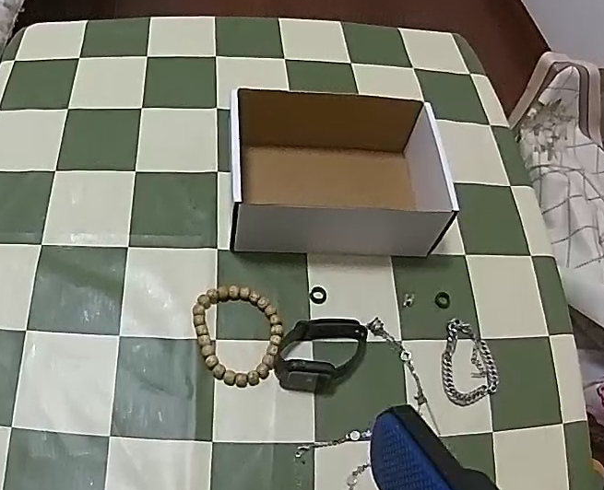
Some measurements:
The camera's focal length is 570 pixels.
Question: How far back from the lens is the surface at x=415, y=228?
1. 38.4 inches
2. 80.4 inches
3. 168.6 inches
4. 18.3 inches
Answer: 4

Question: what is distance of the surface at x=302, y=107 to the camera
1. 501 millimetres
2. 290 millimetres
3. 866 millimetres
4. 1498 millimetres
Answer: 1

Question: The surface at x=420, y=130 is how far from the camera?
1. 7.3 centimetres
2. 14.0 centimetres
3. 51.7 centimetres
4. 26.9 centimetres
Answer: 3

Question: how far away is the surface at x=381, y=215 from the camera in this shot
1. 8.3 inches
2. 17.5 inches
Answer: 2

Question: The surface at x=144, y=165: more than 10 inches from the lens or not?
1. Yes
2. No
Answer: 1

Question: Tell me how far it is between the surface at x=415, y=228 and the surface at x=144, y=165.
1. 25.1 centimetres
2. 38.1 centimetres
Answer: 1

